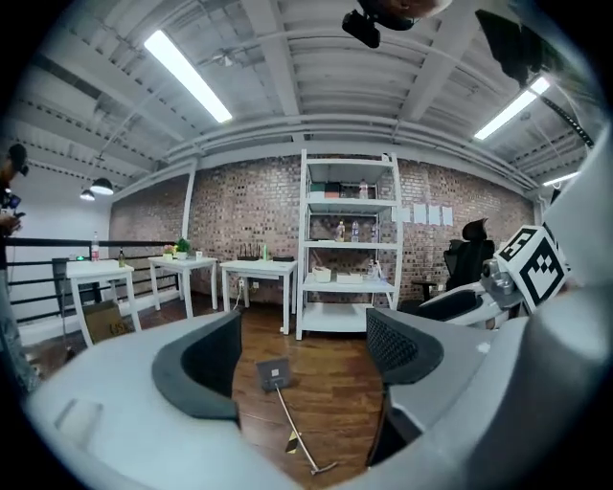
I want the one farther from the camera, pixel column 180, row 281 or the point near column 272, row 372.

Pixel column 180, row 281

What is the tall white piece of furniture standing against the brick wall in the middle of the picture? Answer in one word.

Shelf

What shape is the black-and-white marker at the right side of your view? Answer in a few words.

Square, on a boxy block

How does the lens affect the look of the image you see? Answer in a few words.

Strong fisheye distortion, dark corners

